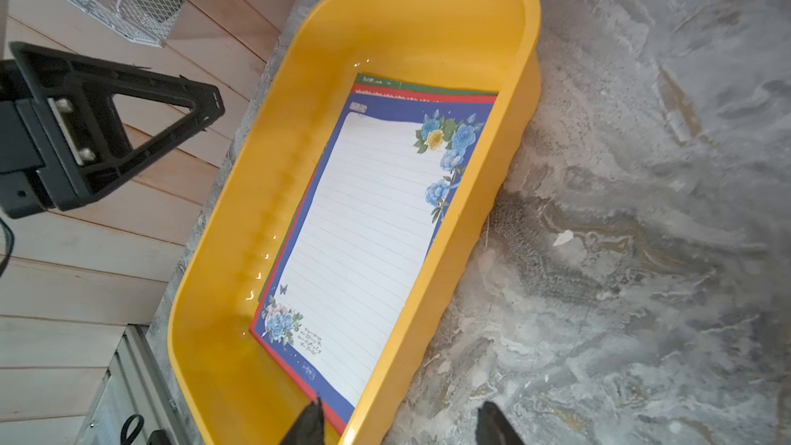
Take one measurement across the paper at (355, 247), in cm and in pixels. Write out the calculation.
Physical span ~ 26.1 cm
Endpoints: (295, 380), (426, 92)
Apparent span = sqrt((426 - 295)**2 + (380 - 92)**2) = 316 px
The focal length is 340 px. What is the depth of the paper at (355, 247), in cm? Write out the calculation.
Depth = focal length * physical span / apparent span = 340 * 26.1 / 316 = 28.1 cm
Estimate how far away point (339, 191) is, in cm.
33.1
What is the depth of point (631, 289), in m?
0.185
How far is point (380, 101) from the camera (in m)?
0.333
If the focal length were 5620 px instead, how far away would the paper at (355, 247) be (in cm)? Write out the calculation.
Depth = focal length * physical span / apparent span = 5620 * 26.1 / 316 = 464.2 cm
